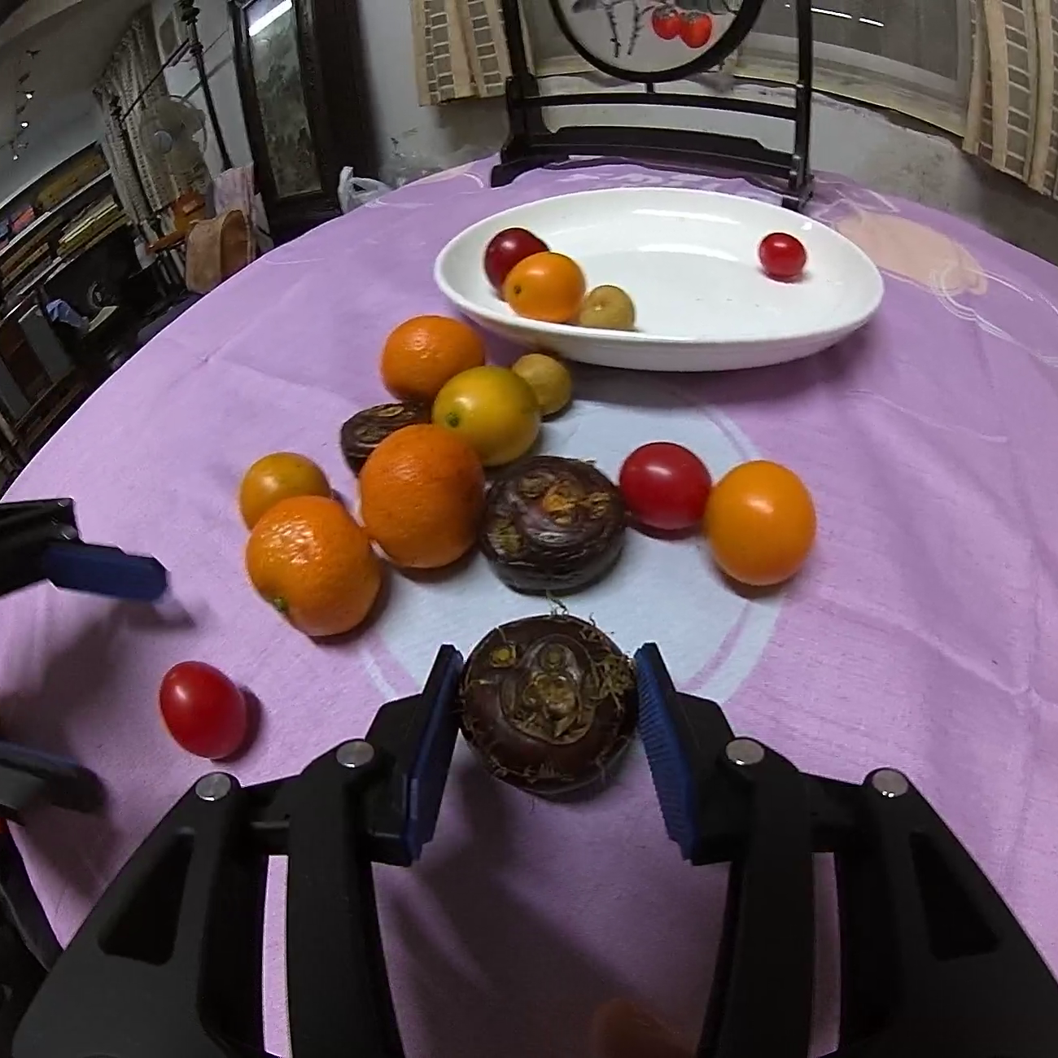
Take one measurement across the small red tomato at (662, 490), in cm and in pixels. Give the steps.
Real size ≈ 2.8 cm
Edges: (652, 528), (675, 443)
Apparent size = √((675 - 652)² + (528 - 443)²) = 88 px
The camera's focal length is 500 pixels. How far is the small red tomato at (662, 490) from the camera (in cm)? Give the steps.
Distance from the camera = focal length × real size / apparent size = 500 × 2.8 / 88 = 15.9 cm
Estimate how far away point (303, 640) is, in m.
0.149
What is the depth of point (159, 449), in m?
0.232
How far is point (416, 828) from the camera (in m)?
0.067
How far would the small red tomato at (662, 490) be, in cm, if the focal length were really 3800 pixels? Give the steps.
Distance from the camera = focal length × real size / apparent size = 3800 × 2.8 / 88 = 120.9 cm
